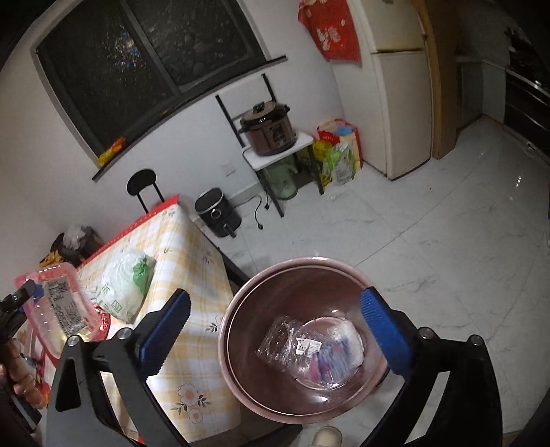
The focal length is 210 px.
the on-screen vertical direction for getting the brown bin near (241, 378) to the fridge near (402, 103) is up
If the fridge near (402, 103) were picked up and set down at the air fryer, it would have traveled across the image to the left.
Toward the brown cooker, the brown bin near (241, 378) must move in the image in this vertical direction: up.
toward the brown cooker, the camera-relative depth direction for the brown bin near (241, 378): farther
With the brown bin near (241, 378) as reference, camera depth of the air fryer: farther.
If the brown cooker were picked up and set down at the fridge near (402, 103), it would have traveled across the image to the right.
